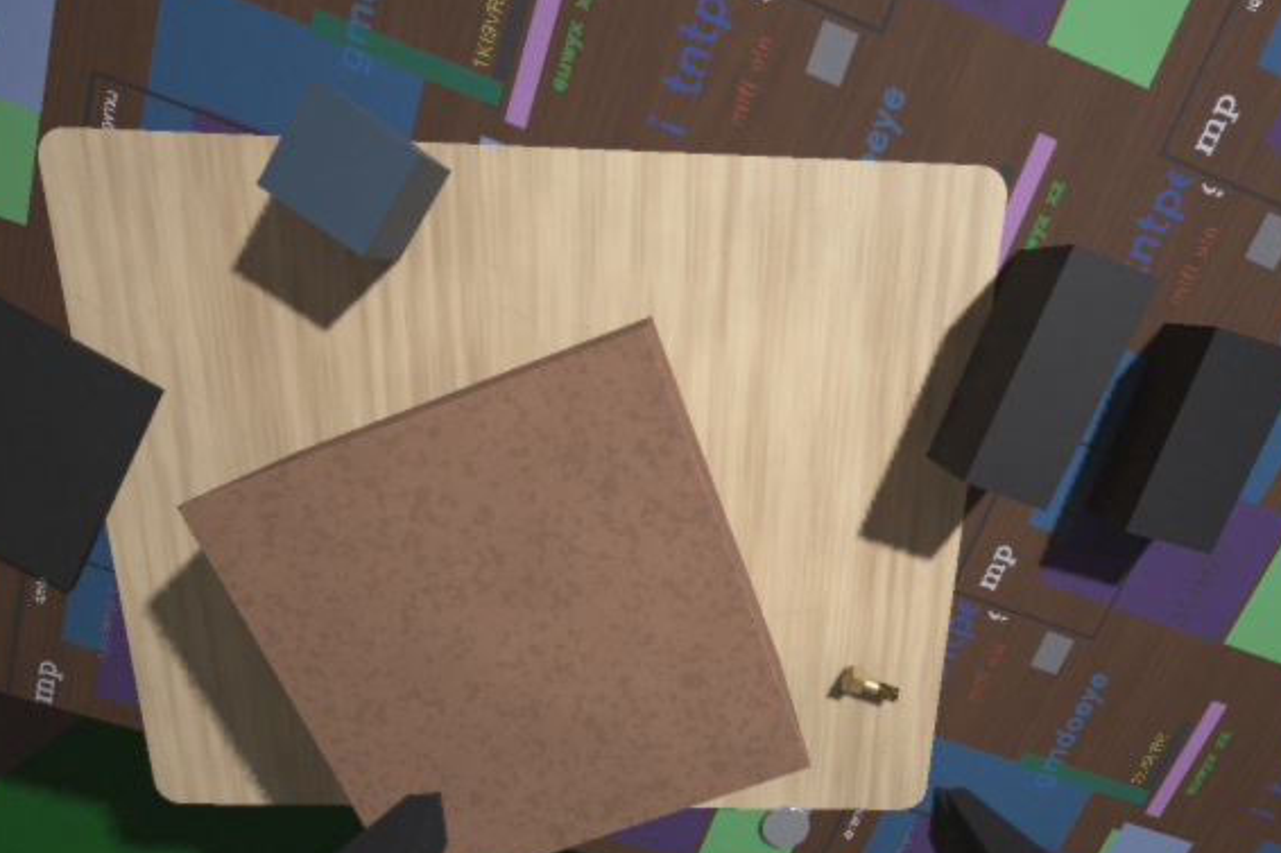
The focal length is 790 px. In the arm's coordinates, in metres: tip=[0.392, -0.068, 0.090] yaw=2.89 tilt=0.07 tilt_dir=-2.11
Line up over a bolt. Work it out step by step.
Bolt: at (867, 684)
Spot straight below the gripper: (680, 604)
Offset right in the image ≈ 0.092 m
Offset up in the image ≈ -0.078 m
Image right, in the arm's axes = (cos(yaw), sin(yaw)) = (cos(2.89), sin(2.89)) = (-0.969, 0.249)
Image up, in the arm's axes = (-sin(yaw), cos(yaw)) = (-0.249, -0.969)
Move = offset right * image right + offset up * image up = 0.092 * (-0.969, 0.249) + (-0.078) * (-0.249, -0.969) = (-0.070, 0.098) m
New position = tip + move = (0.392, -0.068) + (-0.070, 0.098) = (0.322, 0.030) m
Length of the move = sqrt((-0.070)^2 + 0.098^2) = 0.120 m
Already lined up (within 0.02 m)? 0.120 >= 0.02, so no
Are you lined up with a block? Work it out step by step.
Block: at (1039, 369)
Spot straight below the gripper: (680, 604)
Offset right in the image ≈ 0.140 m
Offset up in the image ≈ 0.077 m
Image right, in the arm's axes = (cos(yaw), sin(yaw)) = (cos(2.89), sin(2.89)) = (-0.969, 0.249)
Image up, in the arm's axes = (-sin(yaw), cos(yaw)) = (-0.249, -0.969)
Move = offset right * image right + offset up * image up = 0.140 * (-0.969, 0.249) + 0.077 * (-0.249, -0.969) = (-0.155, -0.040) m
New position = tip + move = (0.392, -0.068) + (-0.155, -0.040) = (0.237, -0.108) m
Length of the move = sqrt((-0.155)^2 + (-0.040)^2) = 0.160 m
Lined up (within 0.02 m)? 0.160 >= 0.02, so no
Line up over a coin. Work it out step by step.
Coin: at (786, 826)
Spot straight below the gripper: (680, 604)
Offset right in the image ≈ 0.056 m
Offset up in the image ≈ -0.165 m
Image right, in the arm's axes = (cos(yaw), sin(yaw)) = (cos(2.89), sin(2.89)) = (-0.969, 0.249)
Image up, in the arm's axes = (-sin(yaw), cos(yaw)) = (-0.249, -0.969)
Move = offset right * image right + offset up * image up = 0.056 * (-0.969, 0.249) + (-0.165) * (-0.249, -0.969) = (-0.013, 0.174) m
New position = tip + move = (0.392, -0.068) + (-0.013, 0.174) = (0.379, 0.106) m
Length of the move = sqrt((-0.013)^2 + 0.174^2) = 0.174 m
Already lined up (within 0.02 m)? 0.174 >= 0.02, so no
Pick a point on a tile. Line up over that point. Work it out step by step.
Tile: at (46, 437)
Spot straight below the gripper: (680, 604)
Offset right in the image ≈ -0.275 m
Offset up in the image ≈ 0.046 m
Image right, in the arm's axes = (cos(yaw), sin(yaw)) = (cos(2.89), sin(2.89)) = (-0.969, 0.249)
Image up, in the arm's axes = (-sin(yaw), cos(yaw)) = (-0.249, -0.969)
Move = offset right * image right + offset up * image up = -0.275 * (-0.969, 0.249) + 0.046 * (-0.249, -0.969) = (0.255, -0.113) m
New position = tip + move = (0.392, -0.068) + (0.255, -0.113) = (0.647, -0.181) m
Length of the move = sqrt(0.255^2 + (-0.113)^2) = 0.279 m
Already lined up (within 0.02 m)? 0.279 >= 0.02, so no
